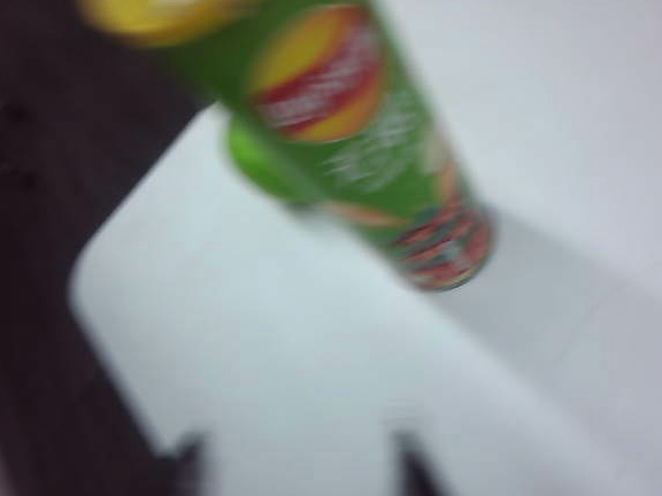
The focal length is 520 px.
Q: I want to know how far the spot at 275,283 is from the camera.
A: 0.345 metres
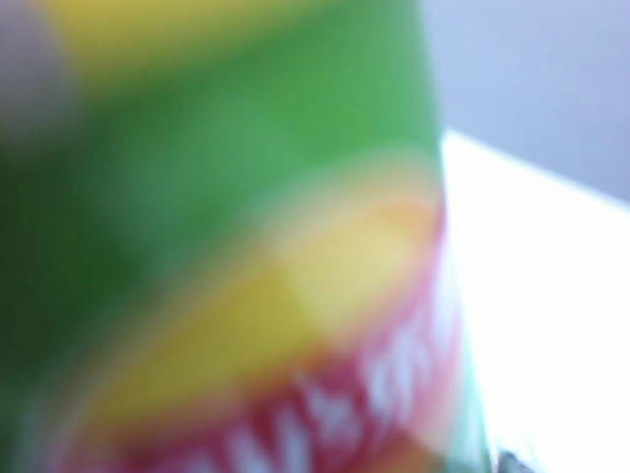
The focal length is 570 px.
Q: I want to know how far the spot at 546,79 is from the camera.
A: 0.719 metres
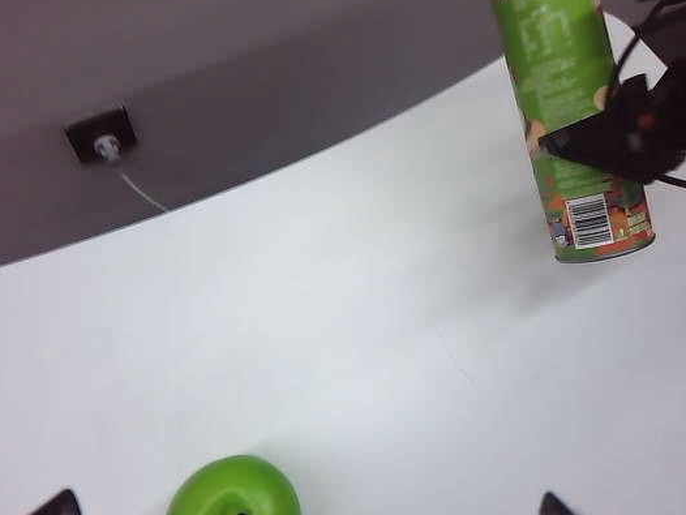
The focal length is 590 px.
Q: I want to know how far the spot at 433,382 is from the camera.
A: 0.450 metres
